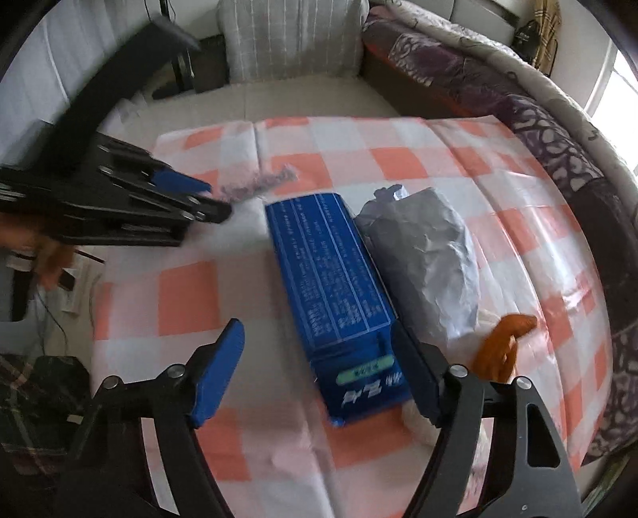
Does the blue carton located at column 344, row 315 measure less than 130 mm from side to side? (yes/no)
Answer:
Yes
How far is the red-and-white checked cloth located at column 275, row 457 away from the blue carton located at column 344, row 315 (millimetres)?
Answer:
108 mm
